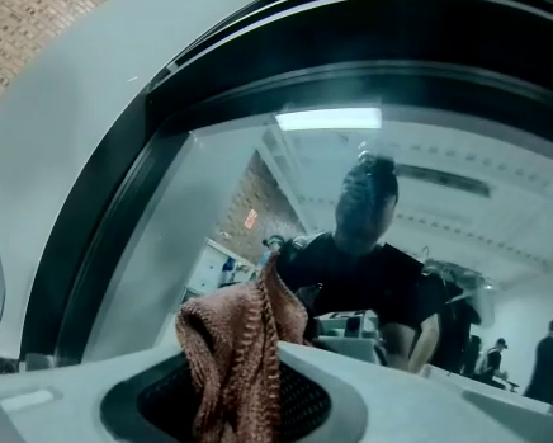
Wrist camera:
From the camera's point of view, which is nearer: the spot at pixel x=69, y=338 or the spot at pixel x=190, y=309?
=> The spot at pixel x=190, y=309
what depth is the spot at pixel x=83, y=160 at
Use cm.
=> About 30.0 centimetres
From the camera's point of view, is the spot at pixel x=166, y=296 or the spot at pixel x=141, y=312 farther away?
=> The spot at pixel x=166, y=296
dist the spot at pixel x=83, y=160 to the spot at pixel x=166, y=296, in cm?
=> About 49.5 centimetres
